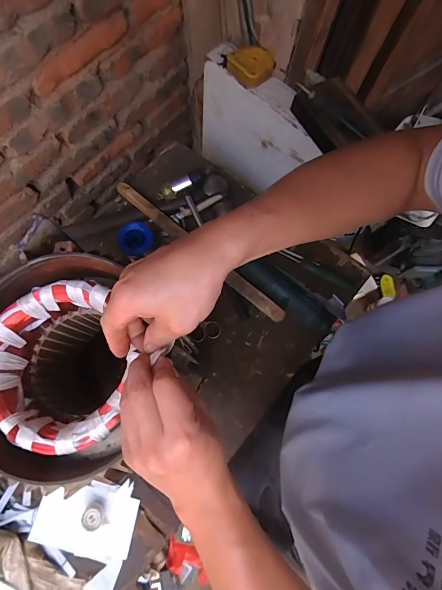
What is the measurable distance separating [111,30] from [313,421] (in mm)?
751

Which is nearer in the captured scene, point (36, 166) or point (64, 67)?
point (64, 67)

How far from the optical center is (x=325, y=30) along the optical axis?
813 mm

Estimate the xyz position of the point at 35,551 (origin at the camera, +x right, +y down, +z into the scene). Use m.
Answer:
(-0.287, 0.388, 0.517)

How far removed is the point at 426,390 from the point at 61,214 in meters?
0.86

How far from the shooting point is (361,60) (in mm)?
883

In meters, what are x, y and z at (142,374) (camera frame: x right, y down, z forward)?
(-0.066, 0.064, 0.280)

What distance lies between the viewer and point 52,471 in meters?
0.32

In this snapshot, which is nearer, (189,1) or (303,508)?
(303,508)

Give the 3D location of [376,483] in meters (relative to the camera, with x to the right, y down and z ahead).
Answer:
(0.134, 0.166, 0.329)

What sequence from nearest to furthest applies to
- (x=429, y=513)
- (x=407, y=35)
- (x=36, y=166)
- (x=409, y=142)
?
(x=429, y=513) < (x=409, y=142) < (x=36, y=166) < (x=407, y=35)

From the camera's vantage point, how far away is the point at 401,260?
1.28 meters

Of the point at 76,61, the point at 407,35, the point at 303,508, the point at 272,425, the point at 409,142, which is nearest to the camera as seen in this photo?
the point at 409,142

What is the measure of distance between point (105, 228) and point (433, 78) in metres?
1.24

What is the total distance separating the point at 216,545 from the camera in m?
0.29

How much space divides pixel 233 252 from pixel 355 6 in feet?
2.69

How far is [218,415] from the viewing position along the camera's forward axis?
23.10 inches

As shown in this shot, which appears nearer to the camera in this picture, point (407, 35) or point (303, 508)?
point (303, 508)

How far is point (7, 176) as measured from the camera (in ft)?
2.14

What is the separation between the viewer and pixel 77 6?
0.54 metres

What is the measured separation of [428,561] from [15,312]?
0.40 metres

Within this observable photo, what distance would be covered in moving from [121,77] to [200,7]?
22.6 centimetres

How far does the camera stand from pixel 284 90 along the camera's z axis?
24.22 inches
